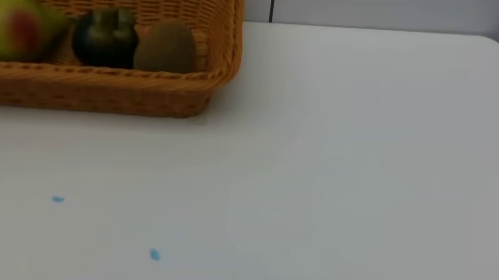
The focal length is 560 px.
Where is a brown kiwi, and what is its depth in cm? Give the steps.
Location: (168, 49)
Edge pixels: (138, 46), (195, 46)
Size in pixels = 195 - 138 = 57 px
True size ≈ 5.8 cm
Depth = focal length × true size / size in pixels = 560 × 5.8 / 57 = 57.0 cm
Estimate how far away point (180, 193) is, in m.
0.521
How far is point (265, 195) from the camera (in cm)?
52.4
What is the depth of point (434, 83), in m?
0.656
